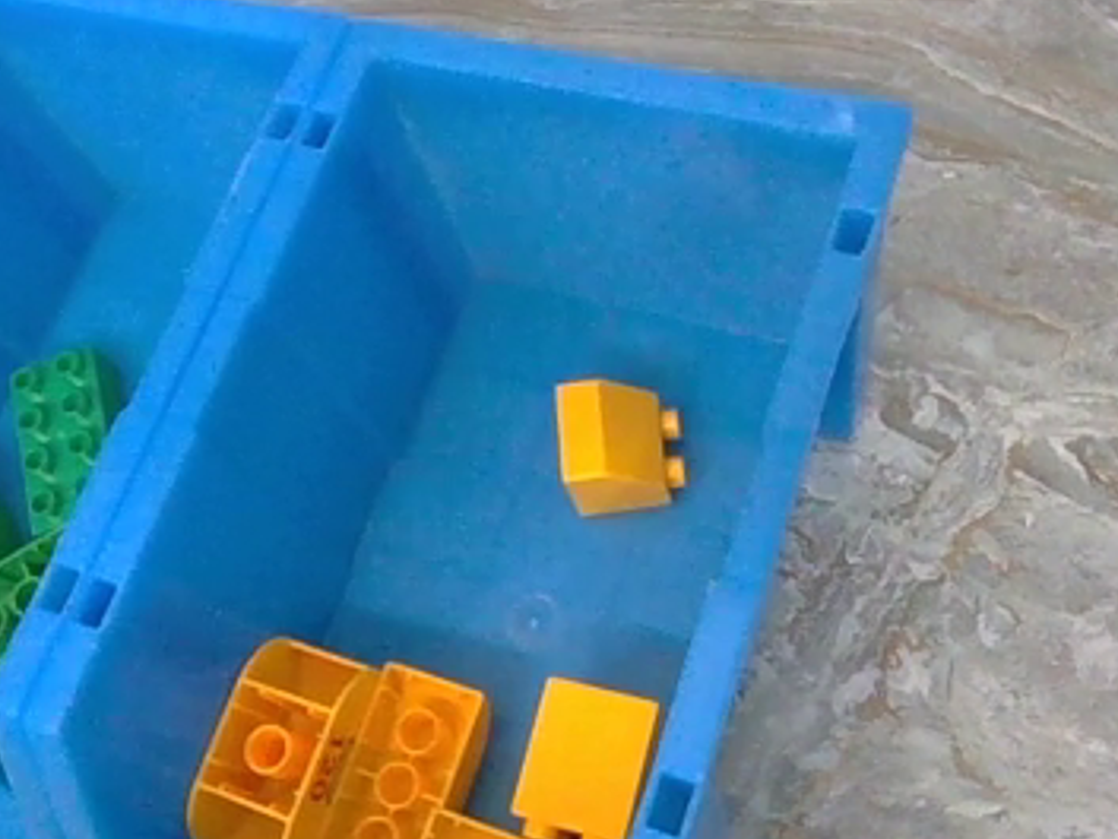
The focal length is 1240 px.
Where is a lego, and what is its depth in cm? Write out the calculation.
Location: (619, 470)
Endpoints: (612, 383), (628, 511)
Size in pixels = √((628 - 612)² + (511 - 383)²) = 129 px
Physical size ≈ 3.9 cm
Depth = focal length · physical size / size in pixels = 1240 · 3.9 / 129 = 37.5 cm
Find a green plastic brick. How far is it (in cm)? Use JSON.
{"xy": [64, 400], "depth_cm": 41.5}
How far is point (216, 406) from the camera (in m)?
0.305
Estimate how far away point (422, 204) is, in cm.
37.6
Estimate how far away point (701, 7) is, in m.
0.453
